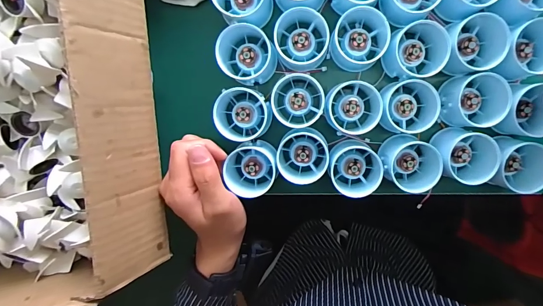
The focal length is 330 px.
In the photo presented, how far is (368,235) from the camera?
58.1cm

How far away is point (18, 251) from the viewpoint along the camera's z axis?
321 millimetres

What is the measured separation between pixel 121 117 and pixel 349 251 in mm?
412

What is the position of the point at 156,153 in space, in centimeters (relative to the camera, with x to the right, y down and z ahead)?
(-11.1, 0.1, 33.9)

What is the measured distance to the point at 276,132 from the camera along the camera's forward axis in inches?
14.73

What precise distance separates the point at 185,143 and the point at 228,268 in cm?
15.2

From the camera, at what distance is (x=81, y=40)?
0.263 m

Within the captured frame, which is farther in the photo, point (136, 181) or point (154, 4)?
point (154, 4)

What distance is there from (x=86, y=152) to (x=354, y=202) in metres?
0.445

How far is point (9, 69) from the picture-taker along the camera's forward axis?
0.908ft

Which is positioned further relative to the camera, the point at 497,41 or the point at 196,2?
the point at 196,2

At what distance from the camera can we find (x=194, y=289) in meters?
0.380

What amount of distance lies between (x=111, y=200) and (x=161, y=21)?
19.2 centimetres

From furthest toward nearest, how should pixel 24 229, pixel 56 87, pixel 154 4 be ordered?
pixel 154 4, pixel 24 229, pixel 56 87

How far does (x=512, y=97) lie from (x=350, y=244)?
0.351 m

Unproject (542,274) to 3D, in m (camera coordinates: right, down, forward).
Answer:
(0.598, 0.268, 0.675)

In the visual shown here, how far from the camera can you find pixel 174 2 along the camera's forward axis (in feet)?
1.175

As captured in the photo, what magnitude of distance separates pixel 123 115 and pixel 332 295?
0.399 m

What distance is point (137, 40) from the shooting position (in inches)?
12.30

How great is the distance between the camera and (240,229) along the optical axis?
34.3cm

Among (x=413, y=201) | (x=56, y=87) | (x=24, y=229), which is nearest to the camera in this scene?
(x=56, y=87)

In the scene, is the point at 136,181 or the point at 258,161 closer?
the point at 136,181

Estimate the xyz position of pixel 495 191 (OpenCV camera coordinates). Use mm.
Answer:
(244, 42, 338)
